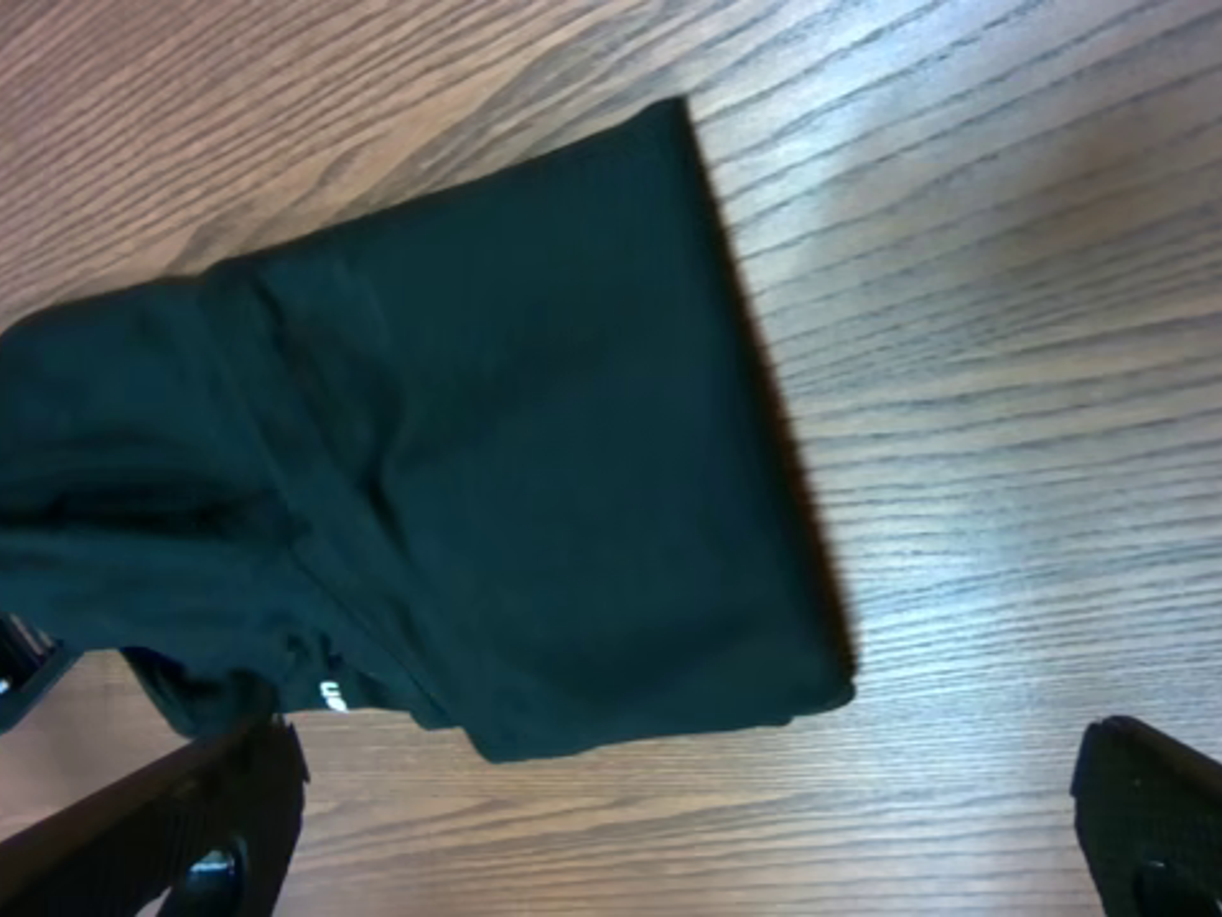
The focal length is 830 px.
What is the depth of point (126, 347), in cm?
33.3
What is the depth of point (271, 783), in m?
0.089
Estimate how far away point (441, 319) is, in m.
0.276
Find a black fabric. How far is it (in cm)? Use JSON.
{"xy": [375, 462], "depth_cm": 31.1}
